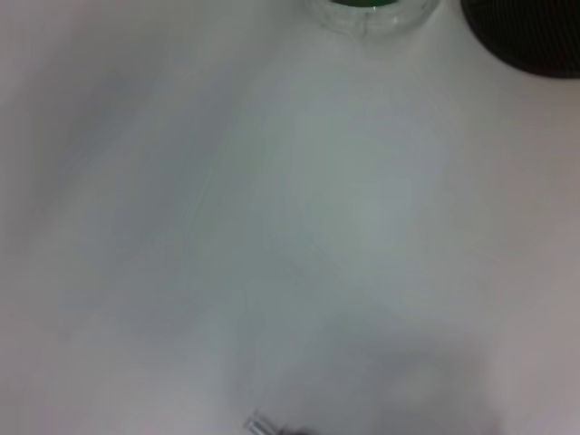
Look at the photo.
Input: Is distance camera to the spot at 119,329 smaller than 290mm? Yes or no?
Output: Yes
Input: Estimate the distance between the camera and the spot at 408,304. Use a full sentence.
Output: The camera sees the spot at 408,304 at a depth of 196mm.
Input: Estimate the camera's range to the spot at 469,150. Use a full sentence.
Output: The distance between the lens and the spot at 469,150 is 203mm.
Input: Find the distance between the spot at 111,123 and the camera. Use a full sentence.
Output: The image puts the spot at 111,123 at a depth of 220mm.
